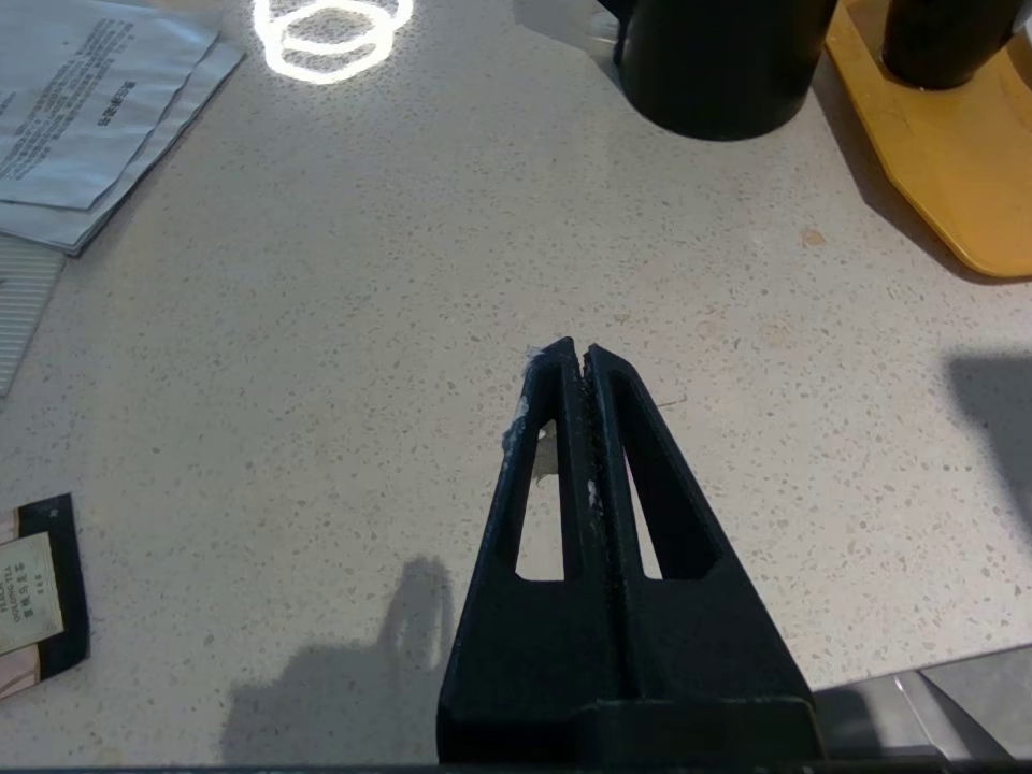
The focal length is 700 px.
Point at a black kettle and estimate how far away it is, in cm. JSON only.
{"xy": [717, 57], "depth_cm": 42.0}
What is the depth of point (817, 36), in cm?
42.6
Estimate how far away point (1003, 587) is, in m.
0.327
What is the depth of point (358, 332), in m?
0.398
